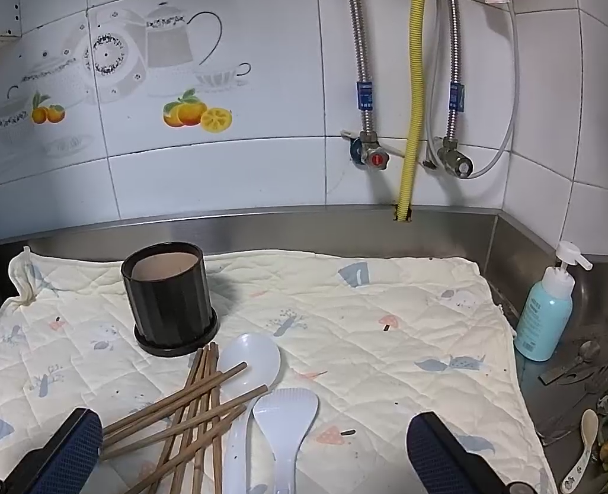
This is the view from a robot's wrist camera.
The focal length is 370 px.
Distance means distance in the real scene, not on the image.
[INFO] line length point (x=449, y=292) to point (x=544, y=374): 0.192 m
[INFO] point (x=22, y=188) rearward offset from point (x=190, y=6): 0.070 m
[INFO] dist point (x=22, y=188) to point (x=533, y=434): 0.823 m
[INFO] range to point (x=533, y=434): 0.304 m
